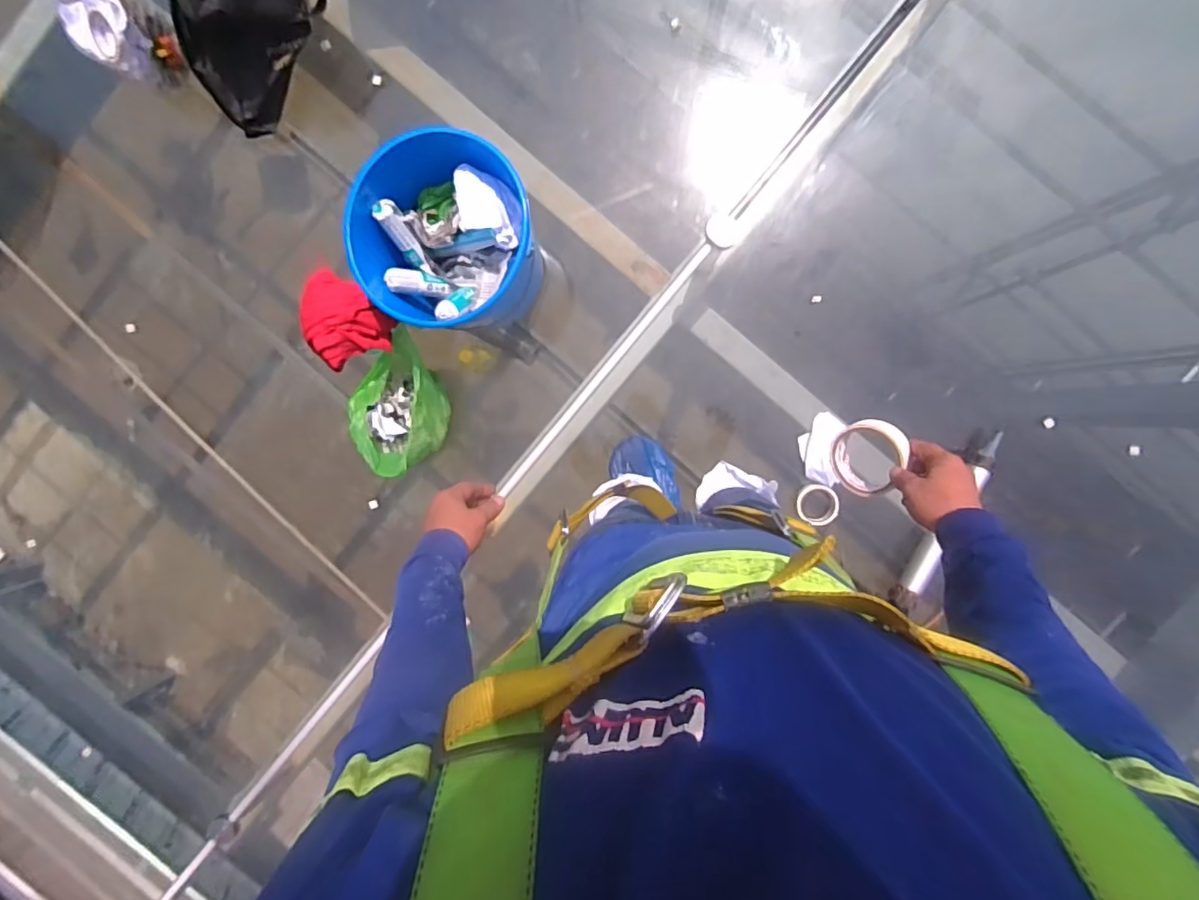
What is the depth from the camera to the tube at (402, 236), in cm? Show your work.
Opposite edges: (377, 201), (432, 274)
Real size across the view ≈ 18.3 cm
Size in the image = √((432 - 377)² + (274 - 201)²) = 91 px
Focal length ≈ 580 px
Depth = focal length · real size / size in the image = 580 · 18.3 / 91 = 116.6 cm
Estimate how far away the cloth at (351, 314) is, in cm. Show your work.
Opposite edges: (311, 273), (389, 350)
Real size across the view ≈ 22.8 cm
Size in the image = √((389 - 311)² + (350 - 273)²) = 110 px
Depth = focal length · real size / size in the image = 580 · 22.8 / 110 = 120.2 cm
